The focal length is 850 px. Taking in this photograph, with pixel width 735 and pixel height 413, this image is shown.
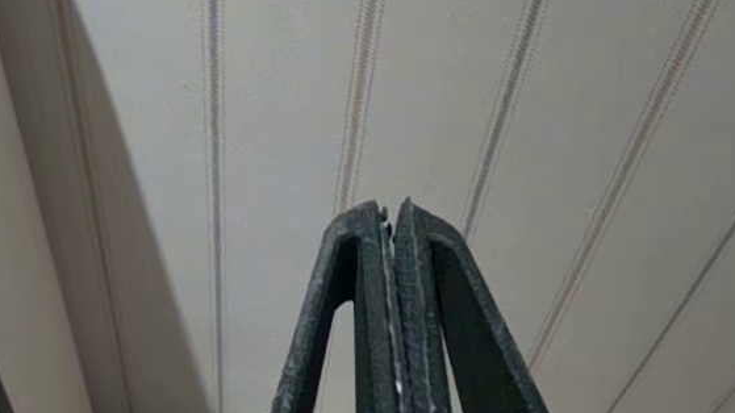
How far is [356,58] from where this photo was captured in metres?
0.723

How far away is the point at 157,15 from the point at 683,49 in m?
0.422

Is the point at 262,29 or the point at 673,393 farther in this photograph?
the point at 673,393

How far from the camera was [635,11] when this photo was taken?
0.653 metres

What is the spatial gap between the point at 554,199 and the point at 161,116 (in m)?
0.378

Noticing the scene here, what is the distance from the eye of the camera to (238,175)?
0.849m

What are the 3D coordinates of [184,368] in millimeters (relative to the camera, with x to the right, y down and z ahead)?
(-254, 225, 1150)

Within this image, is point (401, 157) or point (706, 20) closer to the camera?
point (706, 20)

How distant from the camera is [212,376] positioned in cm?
115.9

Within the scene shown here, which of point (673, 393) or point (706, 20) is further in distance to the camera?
point (673, 393)

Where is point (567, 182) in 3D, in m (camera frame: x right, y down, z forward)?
(0.180, -0.021, 0.791)

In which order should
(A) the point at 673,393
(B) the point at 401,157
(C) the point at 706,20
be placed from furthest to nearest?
(A) the point at 673,393, (B) the point at 401,157, (C) the point at 706,20

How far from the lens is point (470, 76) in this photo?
721mm

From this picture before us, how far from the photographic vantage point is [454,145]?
778 millimetres

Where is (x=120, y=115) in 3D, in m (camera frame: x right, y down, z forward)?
(-0.238, -0.087, 0.808)

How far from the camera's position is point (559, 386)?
1041 millimetres

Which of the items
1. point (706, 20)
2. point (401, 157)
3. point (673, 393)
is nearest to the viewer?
point (706, 20)

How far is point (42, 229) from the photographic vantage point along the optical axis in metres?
0.893

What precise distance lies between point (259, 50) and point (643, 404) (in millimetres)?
646

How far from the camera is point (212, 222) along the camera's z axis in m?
0.908

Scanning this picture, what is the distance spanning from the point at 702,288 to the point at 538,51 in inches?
13.15

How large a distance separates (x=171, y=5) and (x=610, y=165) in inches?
15.87

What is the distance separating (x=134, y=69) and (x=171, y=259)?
0.276 metres
